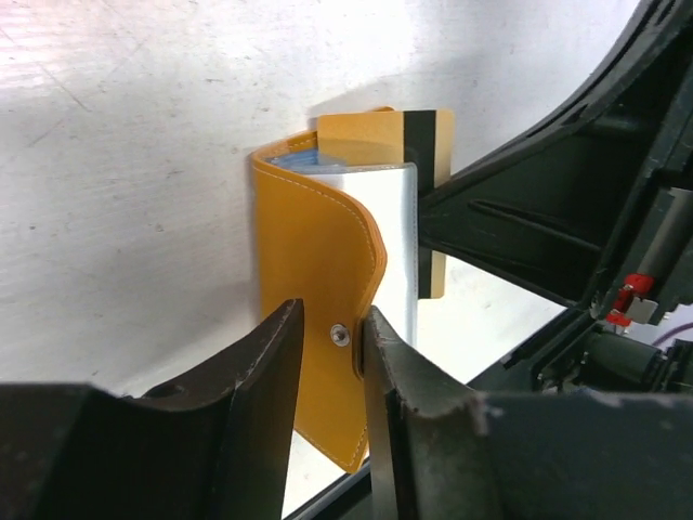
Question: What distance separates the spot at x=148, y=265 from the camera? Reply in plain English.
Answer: It's roughly 5.9 inches from the lens.

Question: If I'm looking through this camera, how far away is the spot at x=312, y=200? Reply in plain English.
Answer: Approximately 5.6 inches.

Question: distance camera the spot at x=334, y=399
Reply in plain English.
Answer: Looks like 6.1 inches.

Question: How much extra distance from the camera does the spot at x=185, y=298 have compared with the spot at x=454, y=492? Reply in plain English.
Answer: I'd say 5.0 inches.

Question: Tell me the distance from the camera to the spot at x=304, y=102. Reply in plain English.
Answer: 6.8 inches.

